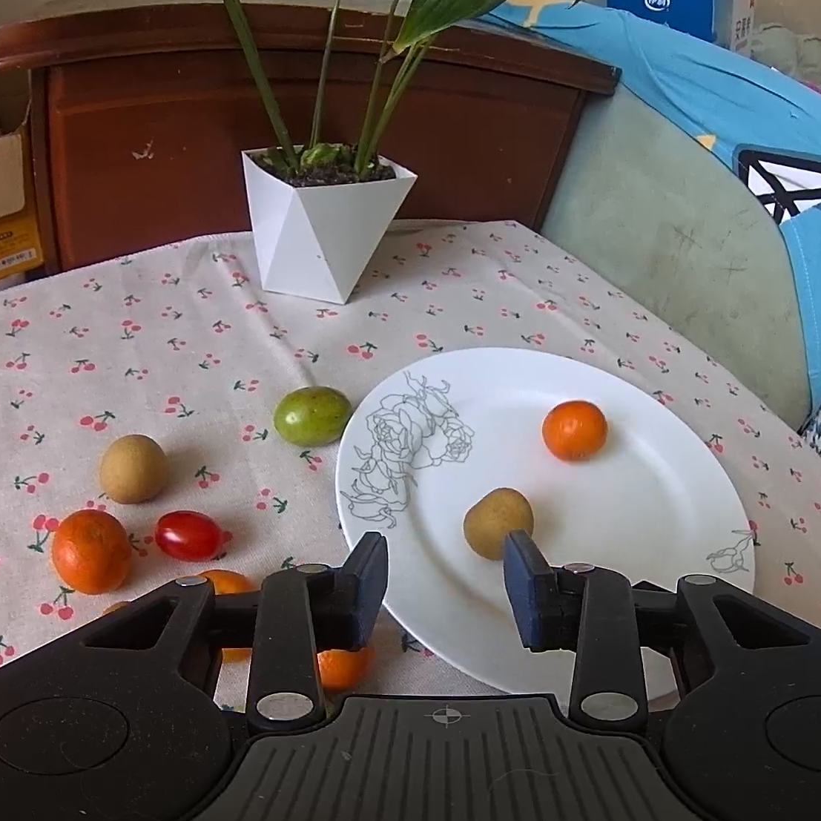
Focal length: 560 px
If I want a cropped picture showing the orange at pixel column 90, row 546 without the green fruit at pixel column 313, row 416, should I cut from the right or left side? -> right
Which direction word would mislead someone about where the green fruit at pixel column 313, row 416 is relative to the orange at pixel column 90, row 546, left or right? -> left
